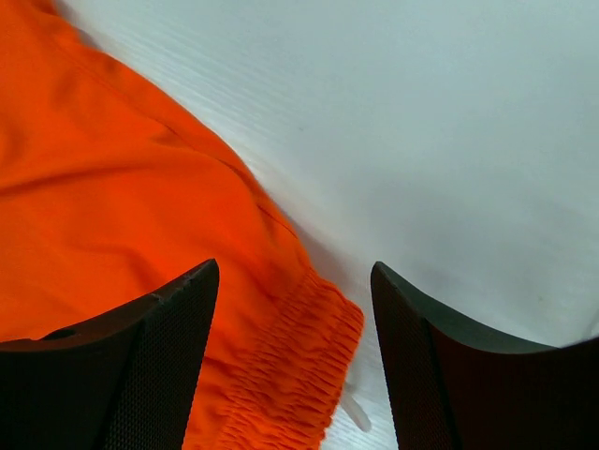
Depth check: which is nearer the camera, the surface at 502,322 or the surface at 267,293?
Answer:
The surface at 267,293
Quick one: depth of the surface at 255,22? Measure in centimetres.
Answer:
22.4 centimetres
What's the camera depth reading for the surface at 160,258? Measure in centimetres.
Answer:
21.4 centimetres
How far is the surface at 255,22 from the surface at 159,186? Measure in centimetres.
Answer:
11.6 centimetres
What's the distance to the surface at 244,131 from the camera position? Measure in centimetres.
Answer:
22.9 centimetres
